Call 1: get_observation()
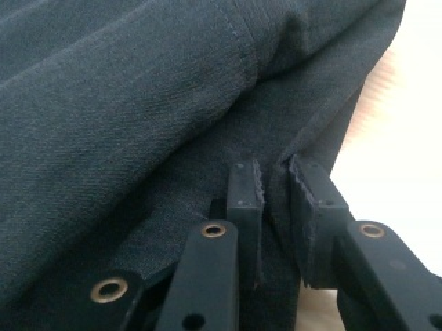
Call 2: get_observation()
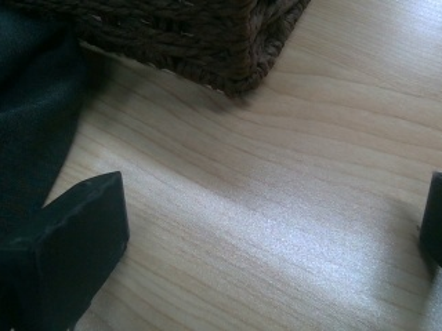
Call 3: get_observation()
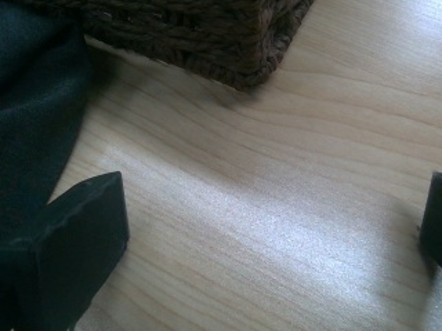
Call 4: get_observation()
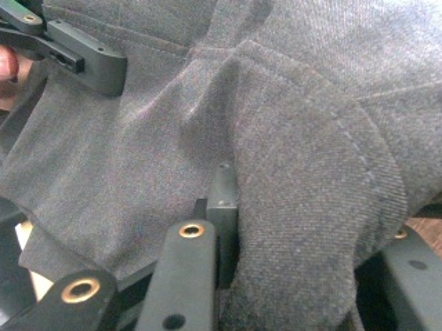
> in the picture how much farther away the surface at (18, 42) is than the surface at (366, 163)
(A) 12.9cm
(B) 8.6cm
(B) 8.6cm
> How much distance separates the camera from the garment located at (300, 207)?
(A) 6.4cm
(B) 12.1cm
(A) 6.4cm
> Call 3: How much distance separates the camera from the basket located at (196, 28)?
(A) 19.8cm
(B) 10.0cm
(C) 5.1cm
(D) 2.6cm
(B) 10.0cm
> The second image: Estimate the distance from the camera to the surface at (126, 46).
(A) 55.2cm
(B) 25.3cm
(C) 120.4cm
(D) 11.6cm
(D) 11.6cm
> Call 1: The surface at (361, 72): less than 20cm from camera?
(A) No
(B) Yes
(B) Yes
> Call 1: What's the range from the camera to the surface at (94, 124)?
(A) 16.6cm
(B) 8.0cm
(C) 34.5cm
(B) 8.0cm
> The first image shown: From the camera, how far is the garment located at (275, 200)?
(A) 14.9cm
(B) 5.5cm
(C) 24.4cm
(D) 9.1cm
(D) 9.1cm
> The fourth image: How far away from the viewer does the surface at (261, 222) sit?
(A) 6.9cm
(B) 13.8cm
(A) 6.9cm
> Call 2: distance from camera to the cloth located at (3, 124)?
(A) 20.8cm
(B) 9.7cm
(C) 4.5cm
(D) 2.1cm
(B) 9.7cm
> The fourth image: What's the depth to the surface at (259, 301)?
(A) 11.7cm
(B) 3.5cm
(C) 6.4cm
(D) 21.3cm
(C) 6.4cm
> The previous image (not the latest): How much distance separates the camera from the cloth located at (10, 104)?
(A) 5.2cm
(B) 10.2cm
(B) 10.2cm
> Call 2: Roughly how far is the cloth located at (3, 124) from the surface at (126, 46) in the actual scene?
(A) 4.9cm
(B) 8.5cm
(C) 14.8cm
(A) 4.9cm
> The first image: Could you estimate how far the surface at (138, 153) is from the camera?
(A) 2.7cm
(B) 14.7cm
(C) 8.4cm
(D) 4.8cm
(C) 8.4cm
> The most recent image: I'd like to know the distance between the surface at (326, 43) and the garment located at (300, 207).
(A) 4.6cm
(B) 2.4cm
(A) 4.6cm
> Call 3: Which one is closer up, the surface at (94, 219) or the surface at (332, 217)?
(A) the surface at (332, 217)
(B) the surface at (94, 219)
(B) the surface at (94, 219)
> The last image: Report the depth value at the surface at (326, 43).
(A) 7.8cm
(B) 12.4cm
(A) 7.8cm
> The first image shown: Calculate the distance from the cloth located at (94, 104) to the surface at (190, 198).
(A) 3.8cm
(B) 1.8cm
(A) 3.8cm
